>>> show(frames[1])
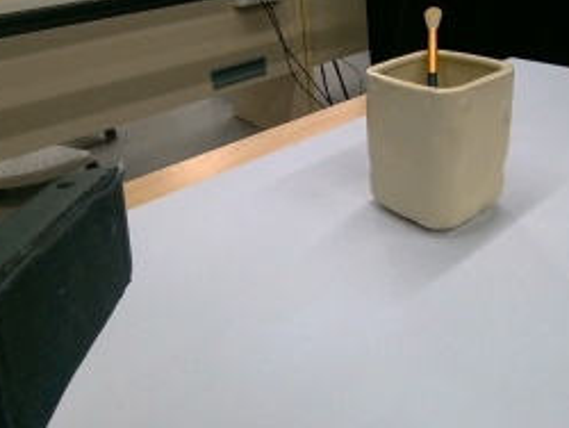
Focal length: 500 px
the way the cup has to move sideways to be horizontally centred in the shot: left.
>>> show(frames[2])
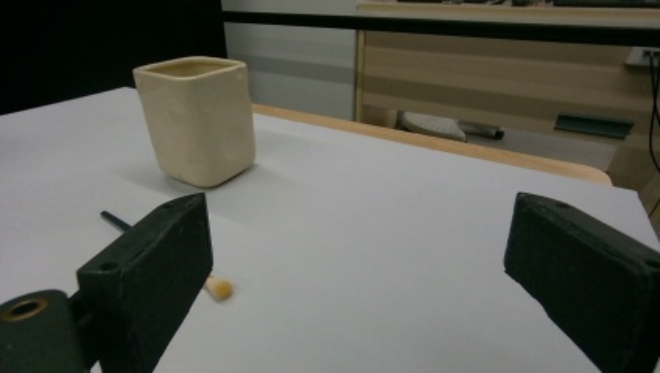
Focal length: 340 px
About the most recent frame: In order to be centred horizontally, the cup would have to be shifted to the right.
